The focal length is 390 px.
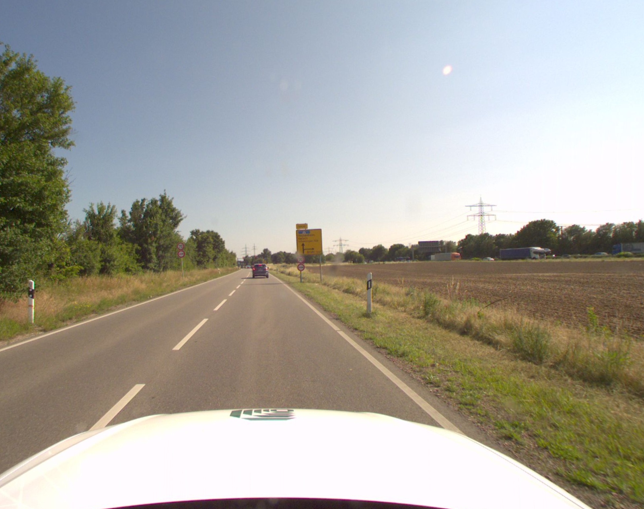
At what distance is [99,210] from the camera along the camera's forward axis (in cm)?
2273

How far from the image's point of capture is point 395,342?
7.45m

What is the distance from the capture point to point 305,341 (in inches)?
298

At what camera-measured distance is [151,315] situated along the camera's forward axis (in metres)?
11.3

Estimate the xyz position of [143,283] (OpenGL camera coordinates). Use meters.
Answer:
(-9.29, -1.49, -18.90)

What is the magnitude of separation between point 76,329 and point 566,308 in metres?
15.2

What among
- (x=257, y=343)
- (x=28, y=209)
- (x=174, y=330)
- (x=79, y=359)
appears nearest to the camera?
(x=79, y=359)

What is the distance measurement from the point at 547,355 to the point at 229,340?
5288 mm

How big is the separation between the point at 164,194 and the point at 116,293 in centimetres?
1847

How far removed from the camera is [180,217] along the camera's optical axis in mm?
35626

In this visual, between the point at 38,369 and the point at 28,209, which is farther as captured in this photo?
the point at 28,209

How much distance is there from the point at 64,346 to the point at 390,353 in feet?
19.5

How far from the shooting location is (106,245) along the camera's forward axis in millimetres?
23068

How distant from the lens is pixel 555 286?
21503mm

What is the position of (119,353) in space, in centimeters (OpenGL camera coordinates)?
(-358, -171, -634)

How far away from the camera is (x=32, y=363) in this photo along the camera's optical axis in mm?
5526

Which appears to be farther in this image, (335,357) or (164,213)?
(164,213)

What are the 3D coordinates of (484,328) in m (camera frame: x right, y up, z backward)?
(3.11, -1.45, -8.37)

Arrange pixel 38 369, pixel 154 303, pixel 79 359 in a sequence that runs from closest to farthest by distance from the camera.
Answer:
pixel 38 369 → pixel 79 359 → pixel 154 303

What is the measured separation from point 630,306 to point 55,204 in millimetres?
19123

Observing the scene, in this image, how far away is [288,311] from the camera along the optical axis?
479 inches

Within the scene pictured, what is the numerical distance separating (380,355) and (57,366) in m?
5.03

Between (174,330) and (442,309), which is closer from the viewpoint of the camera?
(174,330)
